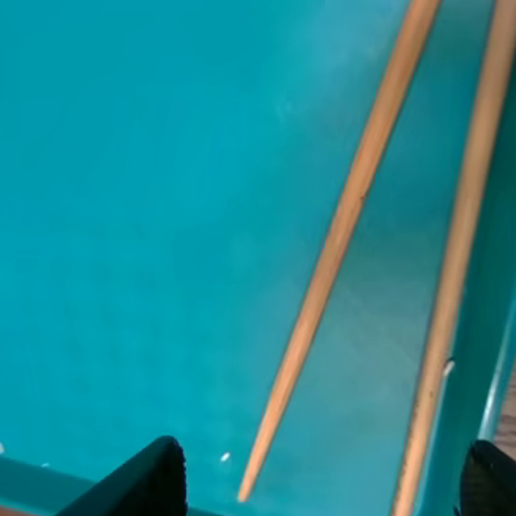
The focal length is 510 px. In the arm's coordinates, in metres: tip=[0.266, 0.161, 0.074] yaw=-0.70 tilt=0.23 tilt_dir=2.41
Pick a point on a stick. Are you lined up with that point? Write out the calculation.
Stick: pixel (505, 51)
Where the gripper would land: (378, 292)
Error right in the image ≈ 0.029 m
Error up in the image ≈ 0.071 m
Image right, in the arm's axes = (cos(yaw), sin(yaw)) = (cos(-0.70), sin(-0.70)) = (0.765, -0.644)
Image up, in the arm's axes = (-sin(yaw), cos(yaw)) = (0.644, 0.765)
Move = error right × image right + error up × image up = 0.029 × (0.765, -0.644) + 0.071 × (0.644, 0.765) = (0.068, 0.036) m
Goal = tip + move = (0.266, 0.161) + (0.068, 0.036) = (0.334, 0.197) m
Distance to move = √(0.068² + 0.036²) = 0.077 m
Lined up (within 0.02 m)? 0.077 ≥ 0.02, so no
